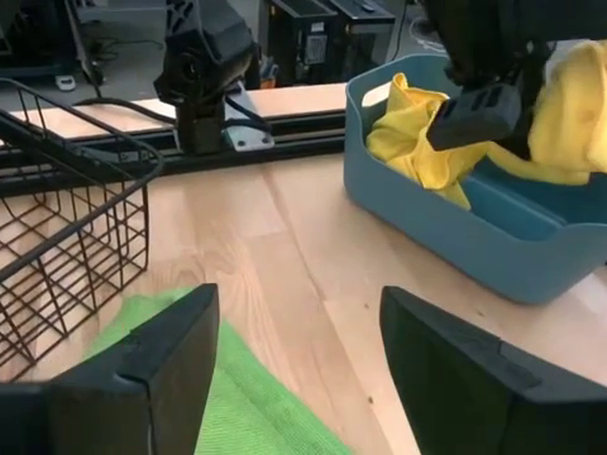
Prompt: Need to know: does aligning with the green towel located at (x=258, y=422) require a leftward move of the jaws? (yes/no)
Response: yes

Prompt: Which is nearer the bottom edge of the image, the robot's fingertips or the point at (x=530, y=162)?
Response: the robot's fingertips

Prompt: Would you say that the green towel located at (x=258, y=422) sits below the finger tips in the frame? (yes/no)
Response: yes

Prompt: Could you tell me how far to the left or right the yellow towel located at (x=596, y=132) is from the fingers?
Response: 7.9 in right

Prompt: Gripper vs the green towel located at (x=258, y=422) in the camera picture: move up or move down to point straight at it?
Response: down

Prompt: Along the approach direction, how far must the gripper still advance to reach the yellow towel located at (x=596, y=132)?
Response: around 6.7 in

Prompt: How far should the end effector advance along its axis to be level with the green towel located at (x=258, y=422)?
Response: around 4.2 in

